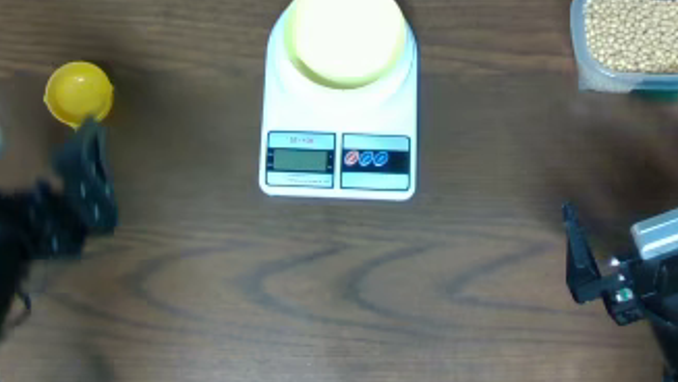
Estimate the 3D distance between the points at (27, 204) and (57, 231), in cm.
2.9
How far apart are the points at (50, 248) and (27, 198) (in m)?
0.050
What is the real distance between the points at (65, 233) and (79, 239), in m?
0.019
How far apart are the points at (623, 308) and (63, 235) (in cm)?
40.7
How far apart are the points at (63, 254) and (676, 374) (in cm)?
45.0
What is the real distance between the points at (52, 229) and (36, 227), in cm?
1.1
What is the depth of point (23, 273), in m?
0.606
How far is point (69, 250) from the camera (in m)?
0.628
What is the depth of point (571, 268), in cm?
72.7
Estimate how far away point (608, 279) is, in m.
0.708
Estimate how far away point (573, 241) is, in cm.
74.1
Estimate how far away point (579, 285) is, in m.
0.716
